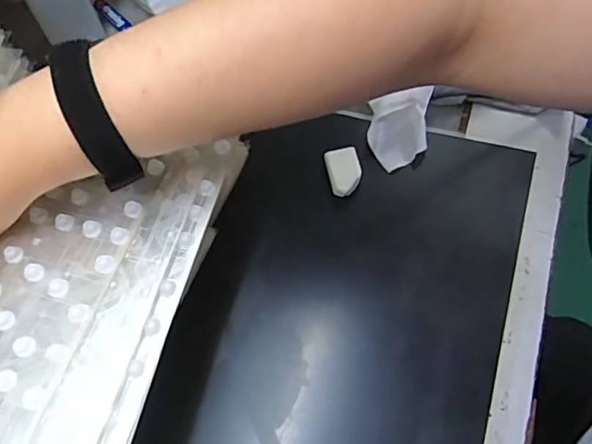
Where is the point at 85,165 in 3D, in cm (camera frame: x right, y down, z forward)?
(-11.2, -3.0, 28.5)

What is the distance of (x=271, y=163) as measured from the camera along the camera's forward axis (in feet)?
1.41

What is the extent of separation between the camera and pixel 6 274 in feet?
1.04

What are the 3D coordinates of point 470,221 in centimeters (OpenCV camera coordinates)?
(13.4, 0.0, 41.2)

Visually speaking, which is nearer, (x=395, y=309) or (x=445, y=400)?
(x=445, y=400)

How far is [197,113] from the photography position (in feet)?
0.91

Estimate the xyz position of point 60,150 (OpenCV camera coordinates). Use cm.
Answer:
(-12.1, -3.7, 27.6)

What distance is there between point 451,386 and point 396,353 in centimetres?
4.0

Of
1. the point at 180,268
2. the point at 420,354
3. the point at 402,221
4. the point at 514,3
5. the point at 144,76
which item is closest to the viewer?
the point at 514,3

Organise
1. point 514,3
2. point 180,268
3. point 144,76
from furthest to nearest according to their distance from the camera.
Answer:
point 180,268, point 144,76, point 514,3

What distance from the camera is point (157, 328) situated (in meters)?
0.30

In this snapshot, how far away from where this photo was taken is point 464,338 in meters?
0.36

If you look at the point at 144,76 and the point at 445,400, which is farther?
the point at 445,400

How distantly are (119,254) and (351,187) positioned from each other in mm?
188

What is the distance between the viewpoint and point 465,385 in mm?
344

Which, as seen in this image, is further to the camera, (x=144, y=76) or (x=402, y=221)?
(x=402, y=221)

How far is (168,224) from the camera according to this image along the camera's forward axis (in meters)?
0.33

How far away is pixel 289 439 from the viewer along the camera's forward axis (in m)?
0.34

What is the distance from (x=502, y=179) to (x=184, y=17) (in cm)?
27.9

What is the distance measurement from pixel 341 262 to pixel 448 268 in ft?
0.26

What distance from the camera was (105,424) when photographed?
27.6 centimetres

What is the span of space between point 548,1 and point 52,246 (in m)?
0.29

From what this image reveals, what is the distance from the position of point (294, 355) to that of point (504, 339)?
14.0 cm
